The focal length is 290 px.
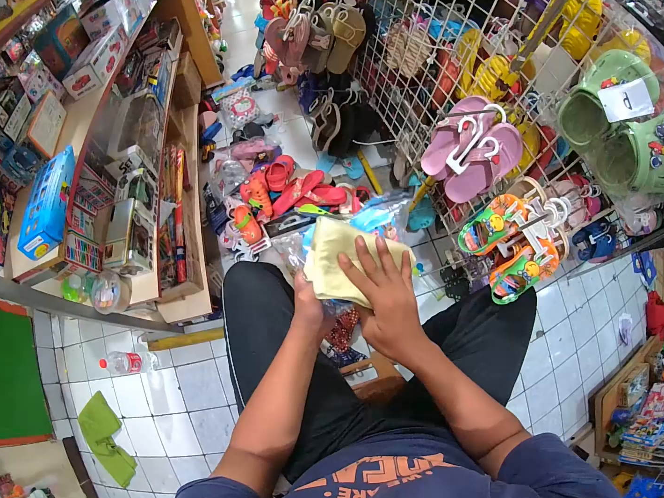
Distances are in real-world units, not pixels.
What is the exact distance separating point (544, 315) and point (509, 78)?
1.153m

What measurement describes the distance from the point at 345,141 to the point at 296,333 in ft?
2.682

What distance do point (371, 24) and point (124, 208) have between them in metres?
0.870

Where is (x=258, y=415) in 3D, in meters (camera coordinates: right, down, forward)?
(-0.111, 0.248, 0.368)

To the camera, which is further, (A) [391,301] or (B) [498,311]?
(B) [498,311]

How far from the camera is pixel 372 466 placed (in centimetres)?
26.6

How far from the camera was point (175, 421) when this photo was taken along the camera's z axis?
2.970 ft

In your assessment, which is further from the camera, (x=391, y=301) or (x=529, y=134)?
(x=529, y=134)

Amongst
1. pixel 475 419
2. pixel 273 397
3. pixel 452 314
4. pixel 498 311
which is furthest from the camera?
pixel 452 314

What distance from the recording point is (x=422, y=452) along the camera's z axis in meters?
0.303

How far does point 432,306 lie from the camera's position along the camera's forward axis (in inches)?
41.04

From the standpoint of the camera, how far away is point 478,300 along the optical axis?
60.8 cm

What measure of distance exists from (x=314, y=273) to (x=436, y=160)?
1.221 ft

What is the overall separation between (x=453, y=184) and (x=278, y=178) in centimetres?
68.8

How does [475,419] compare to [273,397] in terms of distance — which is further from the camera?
[273,397]

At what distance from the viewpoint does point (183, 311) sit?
33.55 inches

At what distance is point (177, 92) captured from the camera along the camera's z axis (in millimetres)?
1022

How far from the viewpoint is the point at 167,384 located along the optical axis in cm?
96.5

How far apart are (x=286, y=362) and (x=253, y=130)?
1159 mm

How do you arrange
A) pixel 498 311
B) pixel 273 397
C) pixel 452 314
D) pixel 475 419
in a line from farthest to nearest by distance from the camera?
1. pixel 452 314
2. pixel 498 311
3. pixel 273 397
4. pixel 475 419

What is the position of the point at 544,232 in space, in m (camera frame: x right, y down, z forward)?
(0.332, -0.027, 0.359)

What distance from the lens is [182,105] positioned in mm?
1061

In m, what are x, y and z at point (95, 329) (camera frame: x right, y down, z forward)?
(-1.172, 0.391, 1.016)
